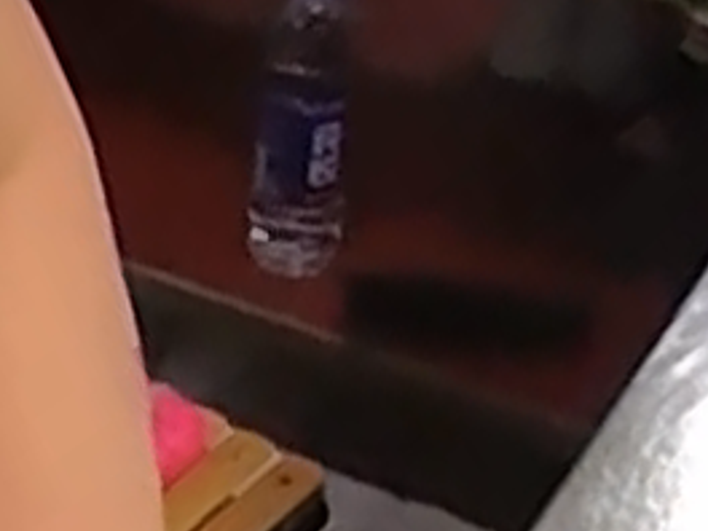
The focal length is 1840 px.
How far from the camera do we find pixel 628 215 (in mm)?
1374

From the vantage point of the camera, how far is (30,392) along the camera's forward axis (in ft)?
1.074

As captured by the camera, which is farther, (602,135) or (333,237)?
(602,135)

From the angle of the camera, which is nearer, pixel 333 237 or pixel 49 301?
pixel 49 301

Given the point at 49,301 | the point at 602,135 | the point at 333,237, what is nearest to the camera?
the point at 49,301

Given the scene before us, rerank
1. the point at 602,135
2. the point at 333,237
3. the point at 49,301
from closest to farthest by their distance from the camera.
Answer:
the point at 49,301 → the point at 333,237 → the point at 602,135

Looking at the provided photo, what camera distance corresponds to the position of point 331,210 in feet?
4.029

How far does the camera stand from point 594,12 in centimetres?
149.7

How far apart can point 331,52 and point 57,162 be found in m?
0.815

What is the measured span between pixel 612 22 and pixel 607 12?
0.051 ft

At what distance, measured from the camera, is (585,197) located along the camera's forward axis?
1370mm

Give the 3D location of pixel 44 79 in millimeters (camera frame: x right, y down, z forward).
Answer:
(-60, -36, 353)

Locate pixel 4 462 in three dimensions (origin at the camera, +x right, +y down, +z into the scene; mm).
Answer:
(-61, 35, 319)

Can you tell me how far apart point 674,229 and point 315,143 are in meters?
0.334

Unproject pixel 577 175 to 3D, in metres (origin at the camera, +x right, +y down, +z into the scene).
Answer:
(0.166, -0.066, 1.388)

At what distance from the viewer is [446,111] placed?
135.9 centimetres

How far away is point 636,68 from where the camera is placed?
5.075 feet

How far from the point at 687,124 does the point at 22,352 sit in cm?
125.2

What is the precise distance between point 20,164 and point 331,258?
91.8cm

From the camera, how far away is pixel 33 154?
34.5 cm

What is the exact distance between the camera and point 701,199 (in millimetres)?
1412

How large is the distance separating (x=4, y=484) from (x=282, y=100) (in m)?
0.881
